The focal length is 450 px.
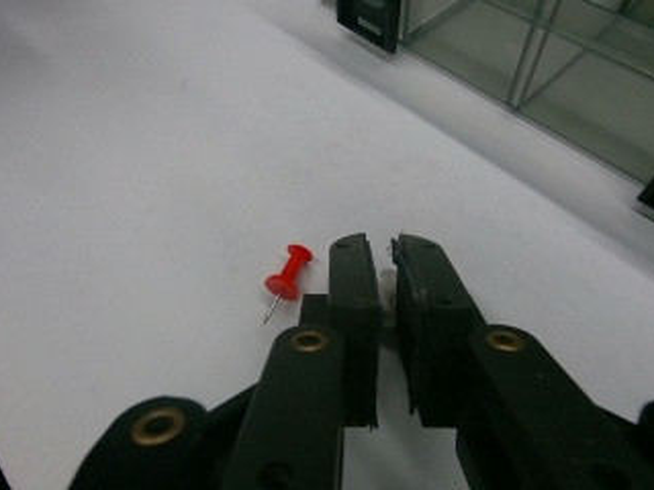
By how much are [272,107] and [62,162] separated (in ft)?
0.235

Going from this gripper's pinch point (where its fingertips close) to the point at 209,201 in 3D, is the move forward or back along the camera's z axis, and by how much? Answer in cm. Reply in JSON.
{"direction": "forward", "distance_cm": 2.4}

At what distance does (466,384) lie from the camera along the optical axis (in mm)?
69

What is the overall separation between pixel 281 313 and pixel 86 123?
0.103 m

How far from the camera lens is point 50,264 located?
129 millimetres

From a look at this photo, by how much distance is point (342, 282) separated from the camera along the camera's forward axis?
0.078m

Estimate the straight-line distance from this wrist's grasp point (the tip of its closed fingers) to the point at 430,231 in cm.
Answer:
2.2

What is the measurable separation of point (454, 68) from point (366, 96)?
0.104 ft

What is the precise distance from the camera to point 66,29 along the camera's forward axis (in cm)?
18.7

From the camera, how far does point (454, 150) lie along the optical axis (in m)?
0.137

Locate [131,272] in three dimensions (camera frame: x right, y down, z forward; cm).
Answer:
(-5.4, 0.8, 12.5)

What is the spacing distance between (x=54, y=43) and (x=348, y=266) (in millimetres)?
174

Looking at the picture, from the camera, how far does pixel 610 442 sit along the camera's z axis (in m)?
0.047

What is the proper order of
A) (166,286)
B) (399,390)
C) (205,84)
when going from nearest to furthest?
(399,390)
(166,286)
(205,84)

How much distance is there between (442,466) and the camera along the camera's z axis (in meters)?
0.095

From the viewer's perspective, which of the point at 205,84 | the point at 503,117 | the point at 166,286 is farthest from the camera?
the point at 205,84

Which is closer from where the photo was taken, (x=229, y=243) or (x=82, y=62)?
(x=229, y=243)

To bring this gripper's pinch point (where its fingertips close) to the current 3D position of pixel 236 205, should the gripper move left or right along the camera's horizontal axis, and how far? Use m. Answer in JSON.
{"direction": "left", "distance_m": 0.040}

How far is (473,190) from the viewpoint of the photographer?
12.9cm

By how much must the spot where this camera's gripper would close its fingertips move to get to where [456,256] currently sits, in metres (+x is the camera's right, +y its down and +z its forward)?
(0.022, -0.003, 0.007)

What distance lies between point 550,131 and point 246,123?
99 millimetres

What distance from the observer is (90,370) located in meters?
0.113

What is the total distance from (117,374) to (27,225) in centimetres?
6.0

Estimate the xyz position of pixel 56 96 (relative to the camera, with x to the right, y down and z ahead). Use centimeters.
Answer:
(-9.9, -5.4, 16.6)

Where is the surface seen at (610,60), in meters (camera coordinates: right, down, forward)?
(0.070, -0.046, 0.106)

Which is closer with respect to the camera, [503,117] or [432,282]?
[432,282]

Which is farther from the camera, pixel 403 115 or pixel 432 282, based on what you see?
pixel 403 115
